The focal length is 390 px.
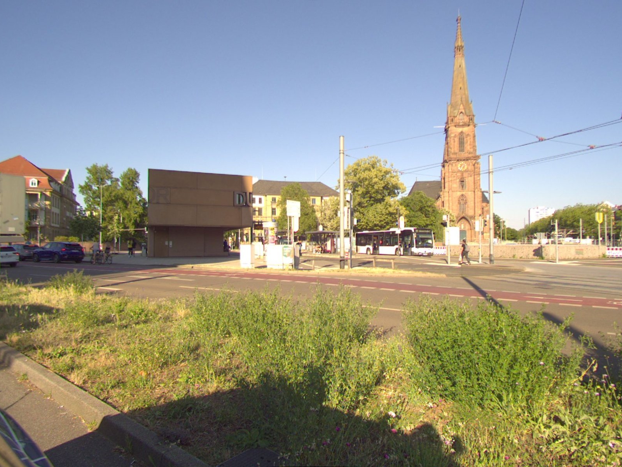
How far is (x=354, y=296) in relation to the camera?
10.9 metres

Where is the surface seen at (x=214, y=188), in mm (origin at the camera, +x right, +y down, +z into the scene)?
(-8826, -3934, 35347)

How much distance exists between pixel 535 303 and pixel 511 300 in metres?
0.63

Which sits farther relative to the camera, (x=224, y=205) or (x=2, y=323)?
(x=224, y=205)

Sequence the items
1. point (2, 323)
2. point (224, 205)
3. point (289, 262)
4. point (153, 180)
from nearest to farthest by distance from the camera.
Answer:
point (2, 323), point (289, 262), point (153, 180), point (224, 205)

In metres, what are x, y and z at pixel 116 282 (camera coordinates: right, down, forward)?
(-7.86, 1.91, 15.73)

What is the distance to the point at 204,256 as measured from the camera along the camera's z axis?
3835 cm

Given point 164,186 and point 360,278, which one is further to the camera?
point 164,186

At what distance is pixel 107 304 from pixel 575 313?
34.8 ft

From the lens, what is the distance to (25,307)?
310 inches

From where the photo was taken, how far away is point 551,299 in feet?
33.7

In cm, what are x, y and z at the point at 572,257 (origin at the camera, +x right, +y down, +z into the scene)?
(2459, 214, 3627)

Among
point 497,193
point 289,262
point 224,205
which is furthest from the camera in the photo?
point 224,205

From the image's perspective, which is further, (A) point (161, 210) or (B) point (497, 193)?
(A) point (161, 210)

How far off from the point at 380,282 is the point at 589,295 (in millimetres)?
6431

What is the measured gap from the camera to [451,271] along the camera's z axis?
22039 mm

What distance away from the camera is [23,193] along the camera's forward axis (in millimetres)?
11198

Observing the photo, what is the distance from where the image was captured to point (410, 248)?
4077cm

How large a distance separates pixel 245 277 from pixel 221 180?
810 inches

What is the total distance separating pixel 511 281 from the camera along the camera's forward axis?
1567cm

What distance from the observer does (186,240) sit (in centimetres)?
3770

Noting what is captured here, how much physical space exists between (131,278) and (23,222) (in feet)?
22.0

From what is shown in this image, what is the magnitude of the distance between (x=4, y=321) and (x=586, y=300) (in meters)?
13.0
